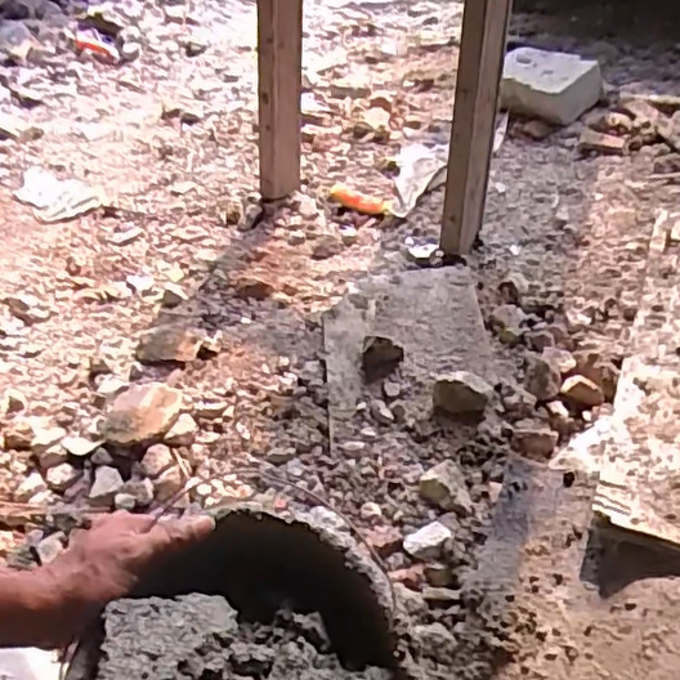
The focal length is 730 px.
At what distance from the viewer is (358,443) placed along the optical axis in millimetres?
838

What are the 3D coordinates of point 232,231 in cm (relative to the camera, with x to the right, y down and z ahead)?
(-17.3, -17.5, 116.7)

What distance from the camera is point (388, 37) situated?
4.845 feet

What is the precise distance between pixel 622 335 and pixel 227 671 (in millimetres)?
617

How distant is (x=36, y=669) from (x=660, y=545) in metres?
0.560

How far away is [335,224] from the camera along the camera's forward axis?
114.1 centimetres

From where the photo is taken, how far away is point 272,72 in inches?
41.43

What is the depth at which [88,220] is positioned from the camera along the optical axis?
1222mm

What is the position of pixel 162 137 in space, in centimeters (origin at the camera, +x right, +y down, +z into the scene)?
(-33.0, -37.8, 135.3)

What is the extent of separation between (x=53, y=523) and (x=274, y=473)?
25.2cm

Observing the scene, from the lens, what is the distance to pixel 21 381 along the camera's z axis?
3.167 ft

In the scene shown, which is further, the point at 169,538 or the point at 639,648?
the point at 639,648

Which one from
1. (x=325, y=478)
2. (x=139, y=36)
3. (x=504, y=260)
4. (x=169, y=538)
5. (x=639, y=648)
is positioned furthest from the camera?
(x=139, y=36)

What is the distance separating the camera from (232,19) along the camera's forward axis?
1.585 m

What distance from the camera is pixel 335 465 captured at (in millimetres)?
827

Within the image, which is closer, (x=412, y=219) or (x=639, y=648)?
(x=639, y=648)

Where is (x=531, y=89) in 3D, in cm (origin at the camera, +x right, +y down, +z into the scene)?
(32.7, -42.9, 124.3)

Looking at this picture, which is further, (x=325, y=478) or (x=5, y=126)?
(x=5, y=126)

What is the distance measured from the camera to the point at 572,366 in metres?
0.873

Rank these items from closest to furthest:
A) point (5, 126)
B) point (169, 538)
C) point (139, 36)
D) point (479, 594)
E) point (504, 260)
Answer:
point (169, 538) < point (479, 594) < point (504, 260) < point (5, 126) < point (139, 36)

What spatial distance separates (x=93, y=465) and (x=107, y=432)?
0.045 metres

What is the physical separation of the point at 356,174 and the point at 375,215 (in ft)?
0.431

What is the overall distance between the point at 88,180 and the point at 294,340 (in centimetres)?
60.3
